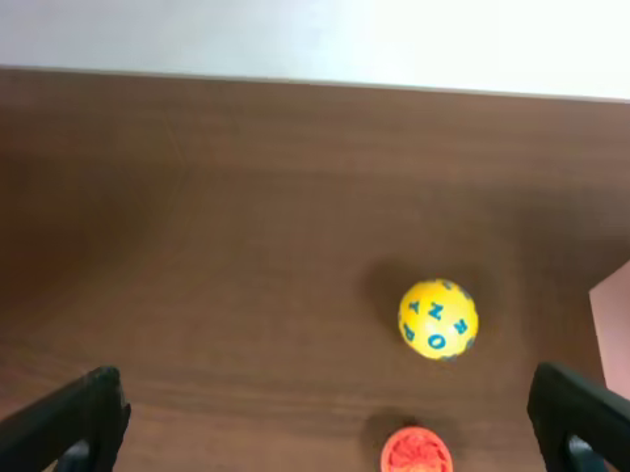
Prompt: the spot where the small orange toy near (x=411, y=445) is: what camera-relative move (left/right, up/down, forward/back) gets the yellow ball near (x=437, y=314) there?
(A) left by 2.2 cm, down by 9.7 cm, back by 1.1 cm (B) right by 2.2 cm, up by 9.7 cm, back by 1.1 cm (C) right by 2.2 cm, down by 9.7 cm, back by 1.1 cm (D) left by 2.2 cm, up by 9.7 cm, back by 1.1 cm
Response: (A)

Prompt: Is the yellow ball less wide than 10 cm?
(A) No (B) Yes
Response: (B)

